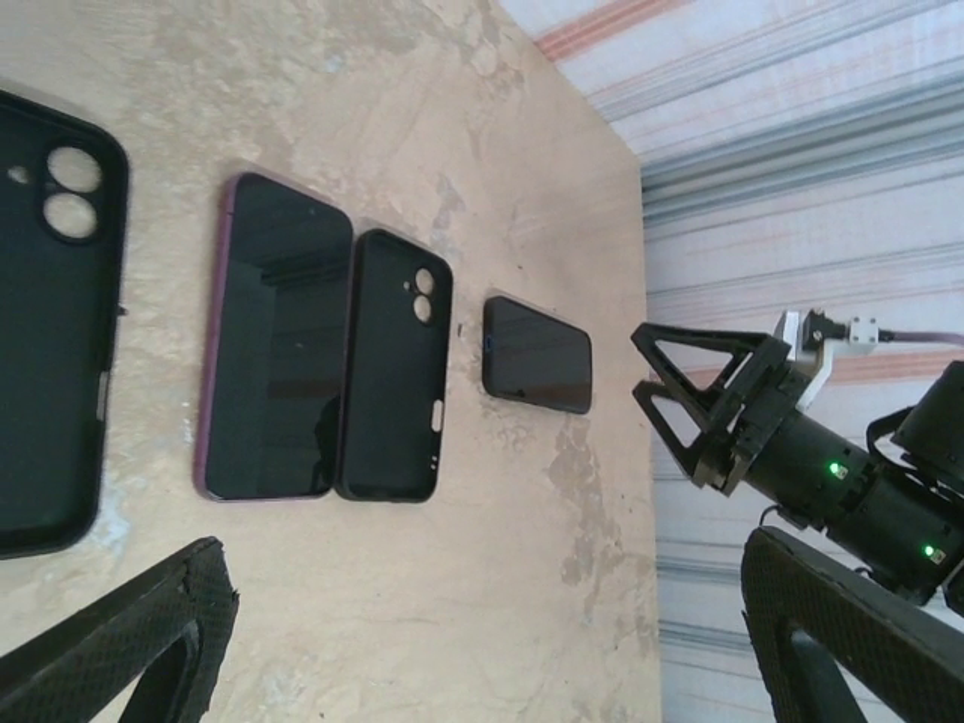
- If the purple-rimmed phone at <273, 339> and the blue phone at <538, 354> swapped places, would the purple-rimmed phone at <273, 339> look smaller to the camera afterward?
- Yes
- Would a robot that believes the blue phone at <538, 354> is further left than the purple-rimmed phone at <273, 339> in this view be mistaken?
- Yes
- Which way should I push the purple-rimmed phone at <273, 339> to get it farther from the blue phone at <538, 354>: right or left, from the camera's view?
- Left
